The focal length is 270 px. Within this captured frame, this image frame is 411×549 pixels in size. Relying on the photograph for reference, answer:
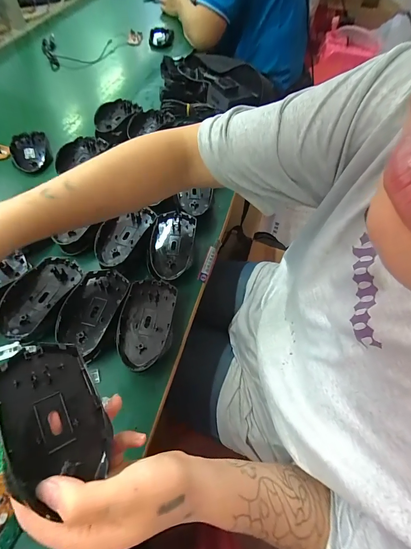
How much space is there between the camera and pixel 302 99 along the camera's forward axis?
240 mm

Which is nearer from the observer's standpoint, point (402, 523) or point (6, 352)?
point (402, 523)

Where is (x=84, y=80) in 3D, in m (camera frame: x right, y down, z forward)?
(-0.329, -0.530, 0.751)

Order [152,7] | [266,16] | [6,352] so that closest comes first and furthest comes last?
1. [6,352]
2. [266,16]
3. [152,7]

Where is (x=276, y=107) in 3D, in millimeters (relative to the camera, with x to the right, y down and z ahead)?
(65, -153, 251)

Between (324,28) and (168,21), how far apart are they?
1.850 meters

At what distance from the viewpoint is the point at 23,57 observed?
0.692 meters

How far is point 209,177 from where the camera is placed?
32.5 cm

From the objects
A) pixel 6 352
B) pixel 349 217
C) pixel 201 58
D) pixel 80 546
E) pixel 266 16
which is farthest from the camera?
pixel 266 16

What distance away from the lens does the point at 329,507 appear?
275 millimetres

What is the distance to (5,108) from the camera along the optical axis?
2.372ft

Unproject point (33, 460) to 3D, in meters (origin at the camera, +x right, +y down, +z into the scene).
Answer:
(-0.114, 0.124, 0.183)

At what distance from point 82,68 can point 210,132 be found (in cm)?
64.5

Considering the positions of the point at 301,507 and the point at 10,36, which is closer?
the point at 301,507

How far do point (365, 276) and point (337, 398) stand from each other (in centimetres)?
11.3

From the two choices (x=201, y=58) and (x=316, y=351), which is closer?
(x=316, y=351)

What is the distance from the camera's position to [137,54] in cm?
77.1

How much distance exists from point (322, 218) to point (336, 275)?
0.228ft

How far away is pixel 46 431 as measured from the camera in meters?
0.195

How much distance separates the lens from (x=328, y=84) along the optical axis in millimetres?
226

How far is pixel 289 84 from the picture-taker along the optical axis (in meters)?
0.967

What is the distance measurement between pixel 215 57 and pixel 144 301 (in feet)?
2.408
